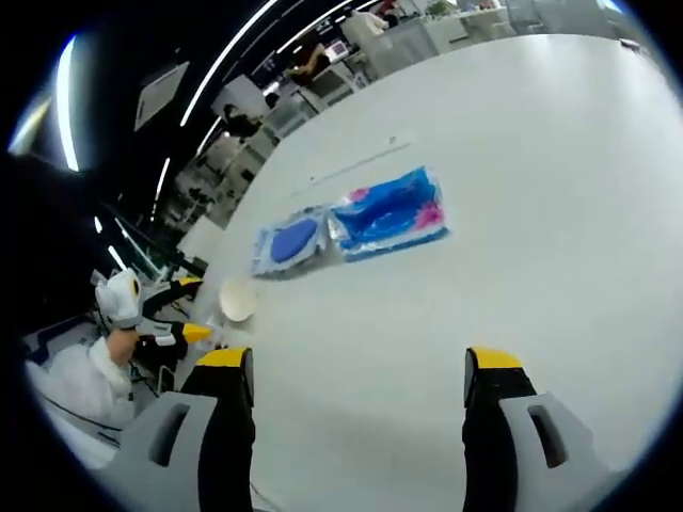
What is the distance between the camera and the cup near (237,299)? Roughly is fine.
=> About 33 centimeters
How much distance lies between the cup near (237,299) and the spot at pixel (171,196), point to point? Roughly is fine.
=> About 534 centimeters
What is the distance between the camera and the pad packet near (286,243)? Roughly is fine.
=> About 36 centimeters
Can you tell how far the spot at pixel (371,307) is from the camera? Roughly is fine.
=> About 22 centimeters
